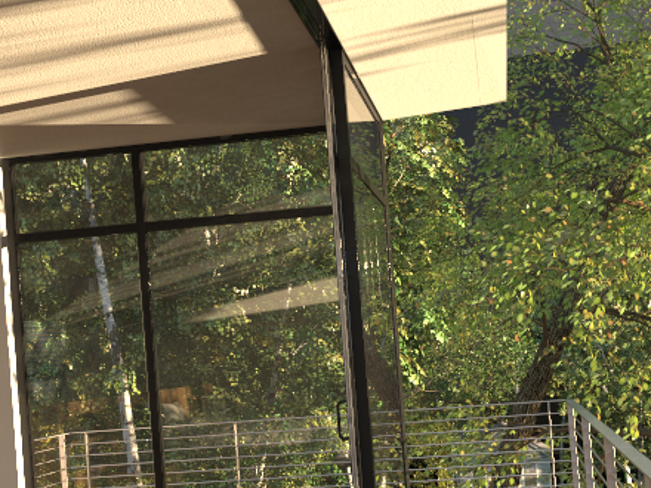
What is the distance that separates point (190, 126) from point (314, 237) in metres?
1.13

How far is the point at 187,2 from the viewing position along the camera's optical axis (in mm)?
4577

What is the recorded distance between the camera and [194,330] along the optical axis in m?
7.46

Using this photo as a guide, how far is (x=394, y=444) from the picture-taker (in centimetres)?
659

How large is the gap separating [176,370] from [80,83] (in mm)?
2580

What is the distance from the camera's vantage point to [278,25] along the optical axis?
514cm

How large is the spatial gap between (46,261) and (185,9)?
3298 millimetres

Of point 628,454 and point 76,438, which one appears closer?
point 628,454

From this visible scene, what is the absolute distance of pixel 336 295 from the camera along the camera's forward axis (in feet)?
24.2

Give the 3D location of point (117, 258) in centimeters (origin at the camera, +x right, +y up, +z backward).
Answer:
(-120, -8, -756)

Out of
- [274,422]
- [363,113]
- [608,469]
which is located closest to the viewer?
[608,469]

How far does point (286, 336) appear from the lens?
7388 mm

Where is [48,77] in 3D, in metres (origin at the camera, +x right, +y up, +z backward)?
(-1.07, 0.64, -5.08)

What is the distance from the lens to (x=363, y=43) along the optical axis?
575 centimetres

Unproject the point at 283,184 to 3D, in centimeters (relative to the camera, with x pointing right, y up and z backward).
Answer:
(-24, 34, -746)

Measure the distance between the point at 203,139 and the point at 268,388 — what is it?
1469mm

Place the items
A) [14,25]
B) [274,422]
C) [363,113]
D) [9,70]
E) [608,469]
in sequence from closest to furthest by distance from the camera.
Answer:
[14,25] < [9,70] < [608,469] < [363,113] < [274,422]

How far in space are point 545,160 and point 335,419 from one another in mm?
5288

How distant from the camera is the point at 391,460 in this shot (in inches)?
250

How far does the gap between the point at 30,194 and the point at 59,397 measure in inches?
47.2

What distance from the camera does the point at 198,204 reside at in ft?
24.6

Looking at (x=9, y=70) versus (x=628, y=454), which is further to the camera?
(x=9, y=70)

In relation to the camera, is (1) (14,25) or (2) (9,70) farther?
(2) (9,70)
